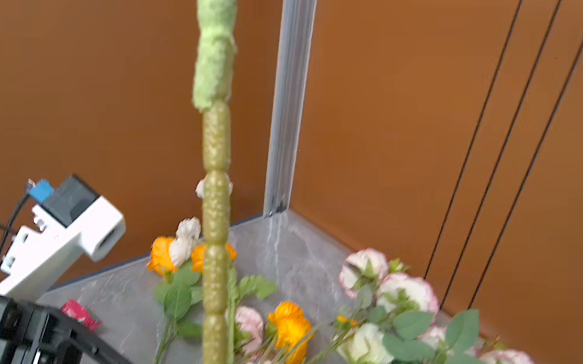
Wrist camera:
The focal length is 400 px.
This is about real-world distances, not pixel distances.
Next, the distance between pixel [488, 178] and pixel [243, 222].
46.1 centimetres
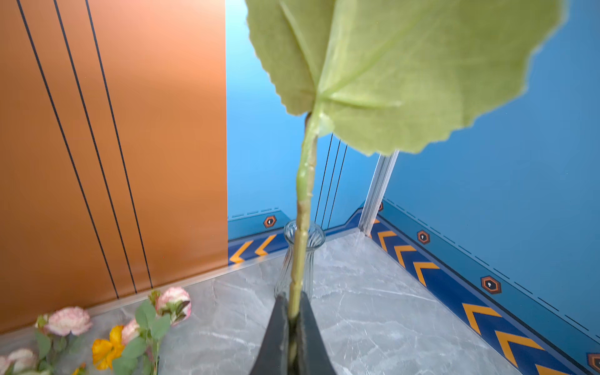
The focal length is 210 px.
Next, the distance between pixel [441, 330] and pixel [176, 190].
76.0 centimetres
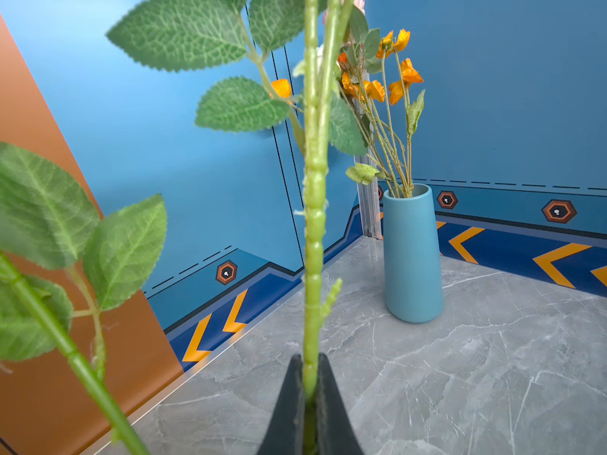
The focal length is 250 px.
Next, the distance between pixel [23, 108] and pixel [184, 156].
18.2 centimetres
